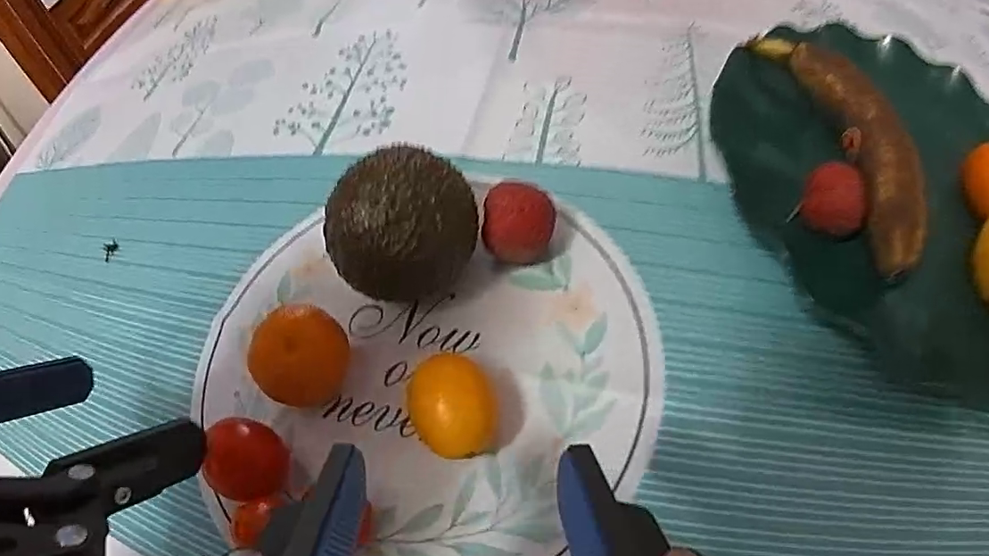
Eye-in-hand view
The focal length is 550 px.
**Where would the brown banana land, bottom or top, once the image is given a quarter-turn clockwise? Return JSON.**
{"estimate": "bottom"}

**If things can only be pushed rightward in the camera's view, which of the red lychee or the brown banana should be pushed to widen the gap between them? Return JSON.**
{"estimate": "the brown banana"}

